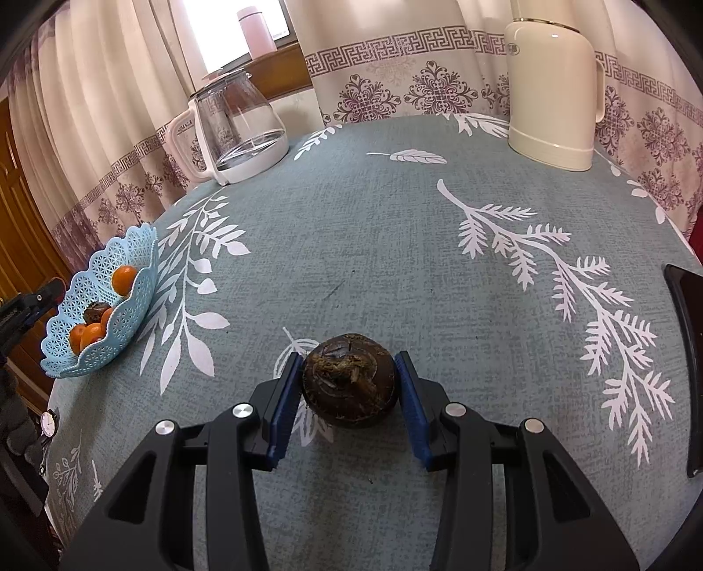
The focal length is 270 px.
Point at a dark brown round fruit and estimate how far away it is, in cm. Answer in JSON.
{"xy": [347, 381], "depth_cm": 9.7}
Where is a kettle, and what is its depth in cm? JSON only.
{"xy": [240, 133], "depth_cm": 38.2}
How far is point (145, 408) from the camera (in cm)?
14.3
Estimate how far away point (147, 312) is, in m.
0.23
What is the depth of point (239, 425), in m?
0.07
